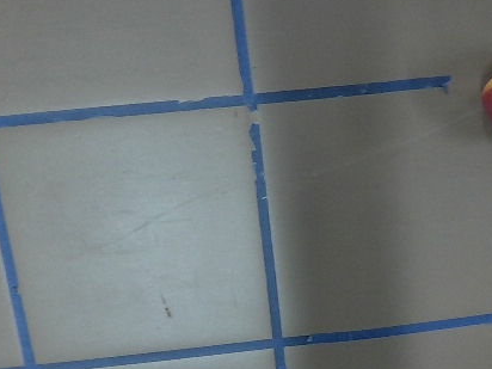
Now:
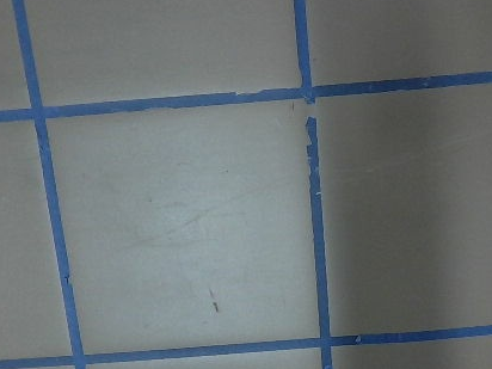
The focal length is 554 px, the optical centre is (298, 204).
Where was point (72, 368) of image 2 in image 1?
out of view
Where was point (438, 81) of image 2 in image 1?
[377, 87]
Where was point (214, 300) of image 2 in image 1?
[166, 305]
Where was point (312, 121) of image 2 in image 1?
[255, 127]
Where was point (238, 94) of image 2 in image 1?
[181, 102]
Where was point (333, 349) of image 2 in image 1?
[286, 349]
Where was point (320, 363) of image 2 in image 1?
[274, 364]
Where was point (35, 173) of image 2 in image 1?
out of view
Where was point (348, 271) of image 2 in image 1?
[296, 273]
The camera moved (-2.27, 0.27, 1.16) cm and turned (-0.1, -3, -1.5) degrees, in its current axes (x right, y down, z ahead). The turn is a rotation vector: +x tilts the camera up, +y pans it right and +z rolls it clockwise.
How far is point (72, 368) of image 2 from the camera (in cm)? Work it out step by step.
In image 1: out of view, so can't triangulate
Depth ~ 54.0 cm
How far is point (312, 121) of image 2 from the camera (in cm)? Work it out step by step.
In image 1: (255, 127)
Lens distortion: small
Corrected for the turn = (255, 127) rotated by (0.1, 3, 1.5) degrees = (286, 125)
Parallax in x = 286 - 312 = -26 px
Pixels from centre = 286 - 298 = -12 px
Depth = (focal length * move right - pixels from centre * move ahead) / parallax = (554 * (-2.27) - (-12) * 1.16) / (-26) = (-1257.58 - (-13.92)) / (-26) = -1243.66 / (-26) = 47.8 cm
